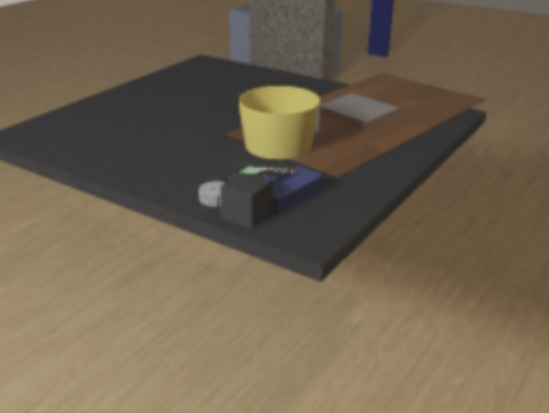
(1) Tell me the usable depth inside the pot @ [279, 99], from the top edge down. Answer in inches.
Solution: 3.5
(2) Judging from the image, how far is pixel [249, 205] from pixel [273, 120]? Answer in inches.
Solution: 9.5
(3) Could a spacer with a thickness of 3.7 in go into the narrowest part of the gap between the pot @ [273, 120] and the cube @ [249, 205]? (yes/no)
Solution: yes
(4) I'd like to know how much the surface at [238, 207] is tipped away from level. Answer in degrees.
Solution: 90
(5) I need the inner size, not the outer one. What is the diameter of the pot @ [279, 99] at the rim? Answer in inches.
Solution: 5.8
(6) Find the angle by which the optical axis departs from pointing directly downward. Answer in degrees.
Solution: 61
